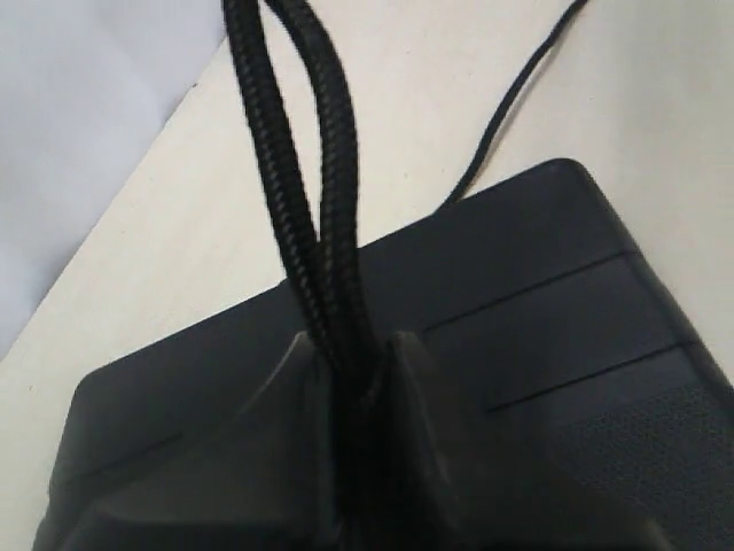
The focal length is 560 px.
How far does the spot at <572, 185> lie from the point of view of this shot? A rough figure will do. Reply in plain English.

In this image, the depth of the spot at <572, 185> is roughly 0.23 meters.

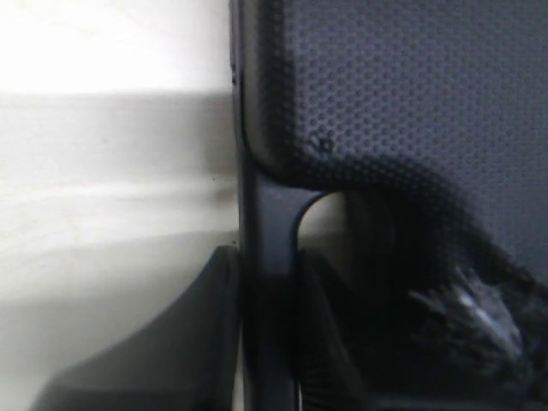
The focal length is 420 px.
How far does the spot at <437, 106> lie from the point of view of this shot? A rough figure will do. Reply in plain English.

In this image, the depth of the spot at <437, 106> is roughly 0.10 meters.

